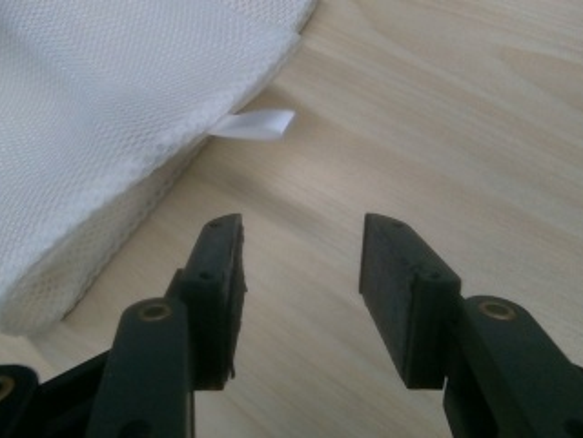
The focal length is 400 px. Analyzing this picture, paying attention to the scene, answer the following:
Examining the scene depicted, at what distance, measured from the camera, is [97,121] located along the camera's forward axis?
0.191 metres

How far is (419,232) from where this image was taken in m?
0.157

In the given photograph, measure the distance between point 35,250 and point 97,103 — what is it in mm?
82

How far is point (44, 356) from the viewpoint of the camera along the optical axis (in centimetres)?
16.3

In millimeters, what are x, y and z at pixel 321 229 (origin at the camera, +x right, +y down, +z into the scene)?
(12, 4, 160)

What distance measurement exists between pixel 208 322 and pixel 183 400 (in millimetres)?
23

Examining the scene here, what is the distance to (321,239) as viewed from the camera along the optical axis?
0.520ft

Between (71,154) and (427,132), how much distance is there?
0.164 m

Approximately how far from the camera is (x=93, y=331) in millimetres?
164

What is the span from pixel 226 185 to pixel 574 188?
137 mm

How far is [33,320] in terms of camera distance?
16.4cm

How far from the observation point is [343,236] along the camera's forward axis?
158mm

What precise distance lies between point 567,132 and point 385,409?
128 mm

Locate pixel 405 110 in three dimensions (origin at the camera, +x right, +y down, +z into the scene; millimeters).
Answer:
(49, -47, 173)

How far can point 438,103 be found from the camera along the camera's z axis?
171 mm

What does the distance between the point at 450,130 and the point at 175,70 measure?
13.4 cm

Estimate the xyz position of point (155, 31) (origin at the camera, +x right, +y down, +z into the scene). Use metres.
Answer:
(-0.073, -0.100, 0.208)

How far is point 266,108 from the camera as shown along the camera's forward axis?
0.615 feet

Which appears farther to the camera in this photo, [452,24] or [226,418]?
[452,24]
